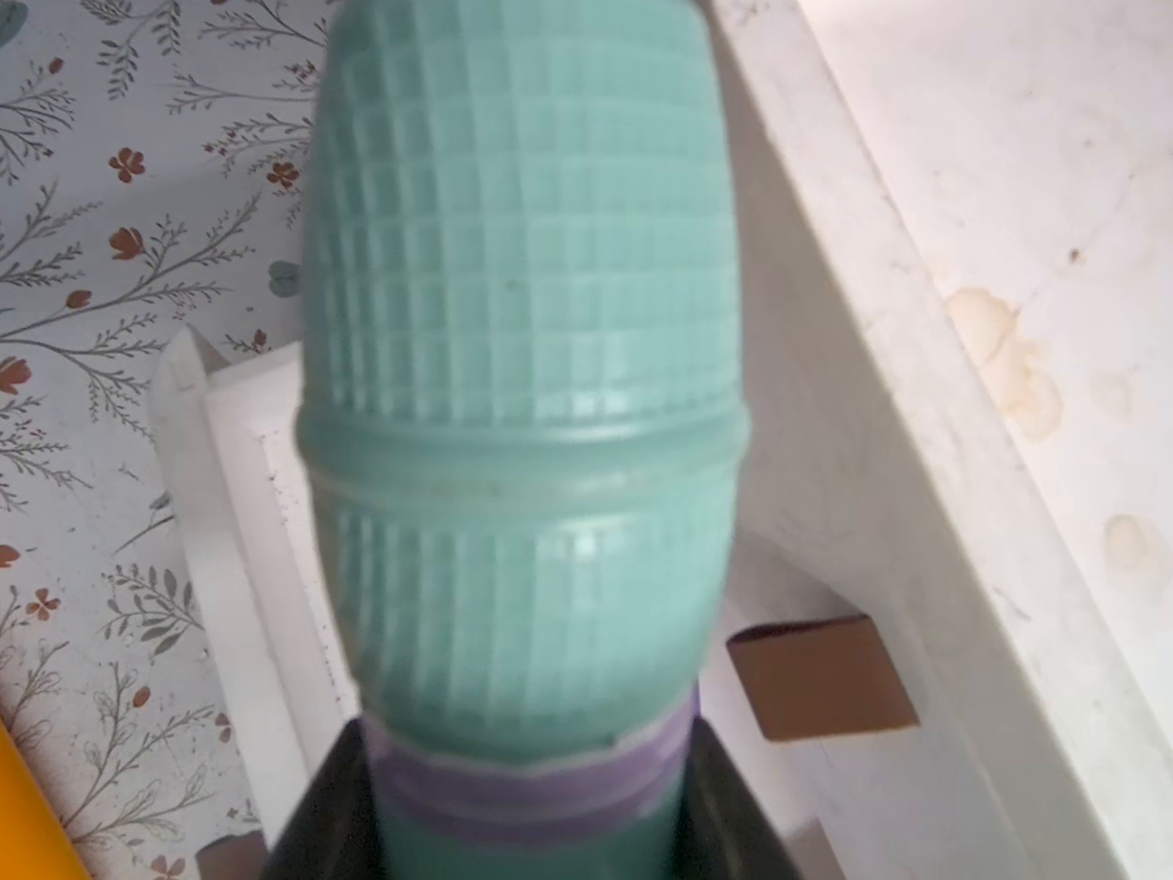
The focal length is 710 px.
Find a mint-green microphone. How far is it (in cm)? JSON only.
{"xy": [523, 373], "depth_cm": 5.9}
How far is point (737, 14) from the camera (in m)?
0.124
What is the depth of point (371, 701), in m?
0.069
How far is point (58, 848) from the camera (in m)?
0.264
